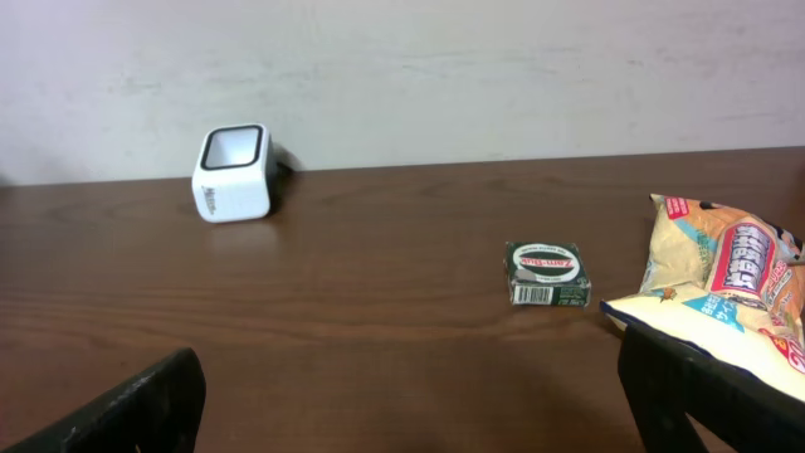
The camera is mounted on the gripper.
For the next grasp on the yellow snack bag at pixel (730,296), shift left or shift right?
Right.

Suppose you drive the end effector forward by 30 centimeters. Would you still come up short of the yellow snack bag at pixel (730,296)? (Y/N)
N.

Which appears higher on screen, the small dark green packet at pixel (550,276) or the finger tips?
The small dark green packet at pixel (550,276).

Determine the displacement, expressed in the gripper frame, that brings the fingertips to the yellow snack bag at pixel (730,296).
Right: 21.6 centimeters, down: 8.1 centimeters, forward: 15.1 centimeters.

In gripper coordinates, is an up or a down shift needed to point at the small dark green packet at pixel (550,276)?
Down.

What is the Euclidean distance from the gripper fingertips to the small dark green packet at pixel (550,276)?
~27.6 centimeters.

